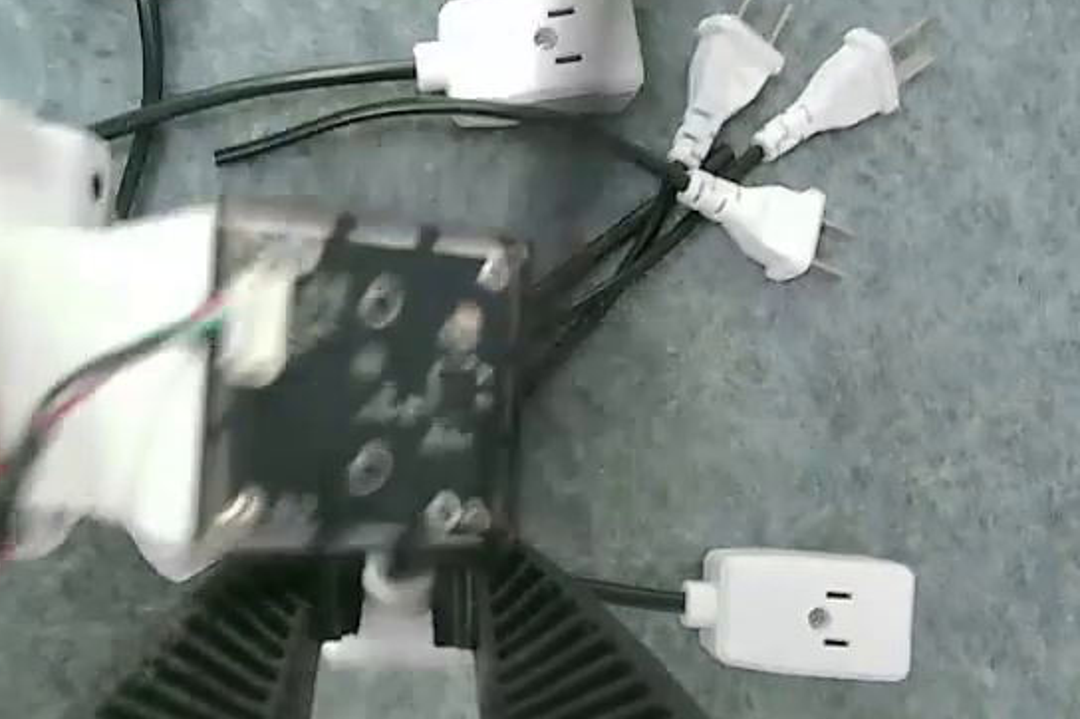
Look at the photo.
What is the longest measurement of the small white plug seen at (777, 612)? Use meters. Round it.
Approx. 0.06 m
What distance is there between the two-prong plug seen at (733, 66) and the small white plug seen at (777, 612)? Use meters. Round it.
Approx. 0.14 m
Does the small white plug seen at (777, 612) measure wider than 0.02 m across? Yes or no?
Yes
